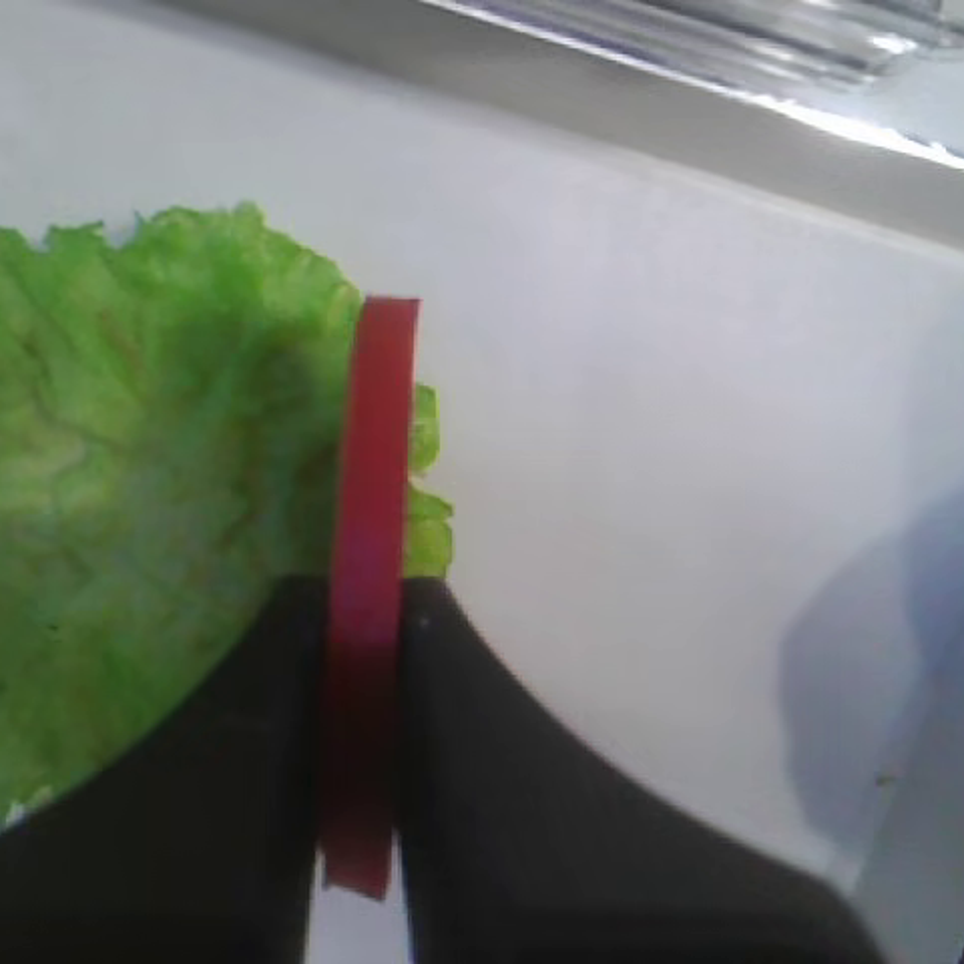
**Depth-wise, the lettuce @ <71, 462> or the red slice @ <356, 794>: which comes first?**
Of the lettuce @ <71, 462> and the red slice @ <356, 794>, the camera is closer to the red slice.

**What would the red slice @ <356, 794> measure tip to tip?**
From one end to the other, the red slice @ <356, 794> is roughly 0.071 meters.

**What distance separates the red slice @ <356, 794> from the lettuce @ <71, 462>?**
The 3D distance between the red slice @ <356, 794> and the lettuce @ <71, 462> comes to 0.104 meters.

